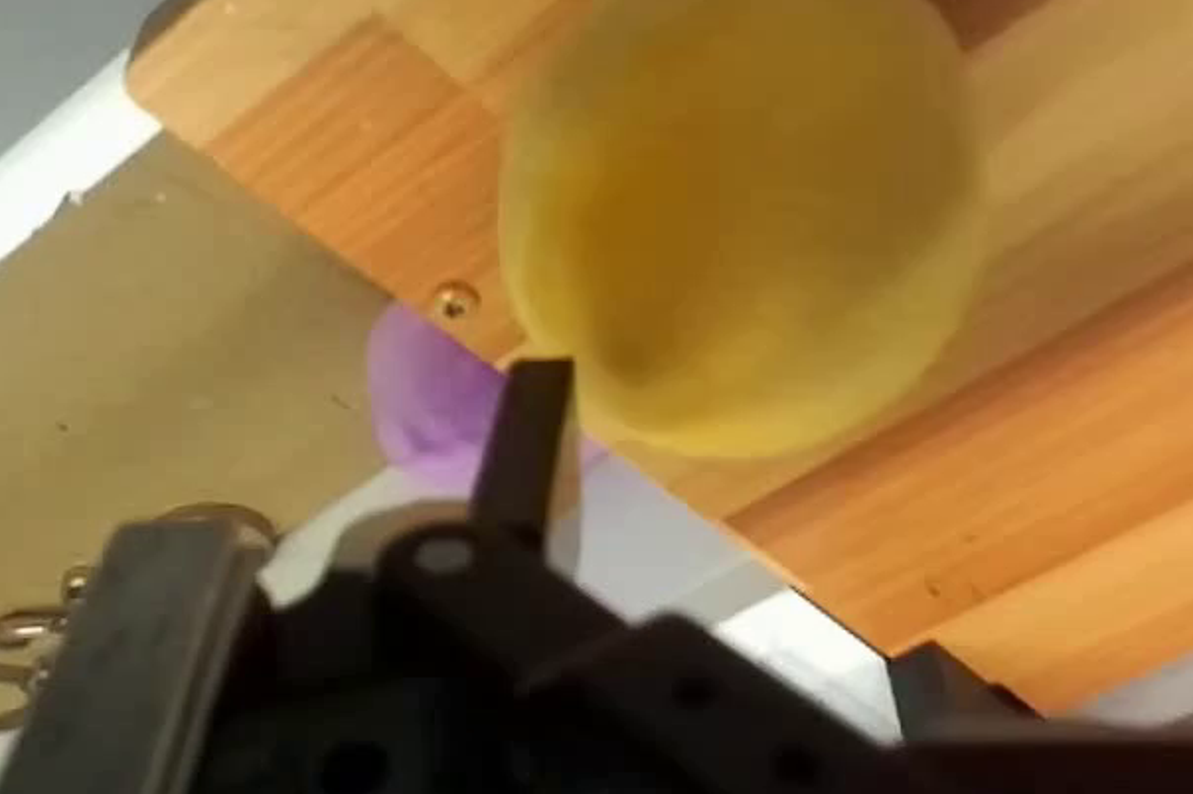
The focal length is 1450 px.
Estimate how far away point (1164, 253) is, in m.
0.238
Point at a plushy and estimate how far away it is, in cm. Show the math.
Pixel: (739, 192)
Opposite edges: (499, 204), (984, 181)
Apparent span = sqrt((984 - 499)^2 + (204 - 181)^2) = 486 px
True span: about 6.0 cm
Depth = focal length * true span / apparent span = 1450 * 6.0 / 486 = 17.9 cm
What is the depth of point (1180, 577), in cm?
30.2
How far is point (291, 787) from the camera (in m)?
0.113
